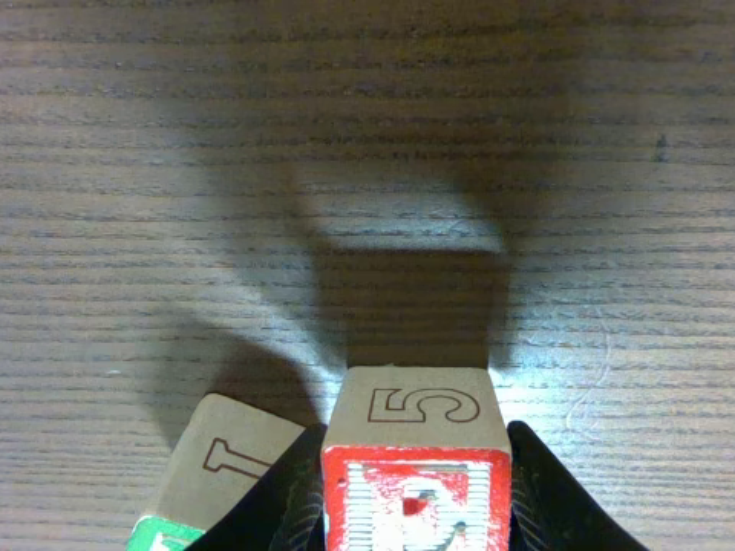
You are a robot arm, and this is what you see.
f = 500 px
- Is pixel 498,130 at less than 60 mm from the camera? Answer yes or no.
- No
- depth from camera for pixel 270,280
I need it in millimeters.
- Looks like 97 mm.
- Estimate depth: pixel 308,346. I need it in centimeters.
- Estimated at 10.4 cm.
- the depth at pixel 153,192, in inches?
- Depth: 3.5 in.
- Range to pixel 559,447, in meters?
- 0.113 m from the camera.
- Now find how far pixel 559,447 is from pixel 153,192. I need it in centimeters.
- About 10.2 cm, straight-line.
